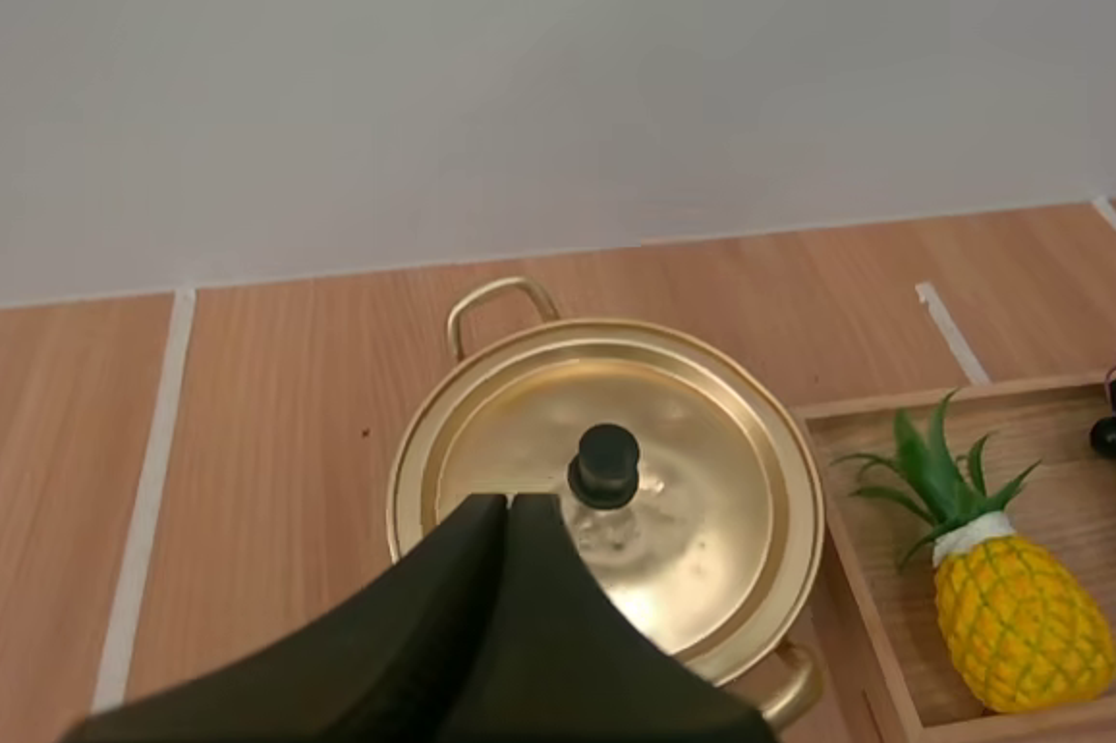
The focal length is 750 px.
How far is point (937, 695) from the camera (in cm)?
31.3
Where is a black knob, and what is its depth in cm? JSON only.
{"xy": [607, 467], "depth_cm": 27.3}
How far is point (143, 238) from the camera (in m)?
0.41
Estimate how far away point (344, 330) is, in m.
0.43
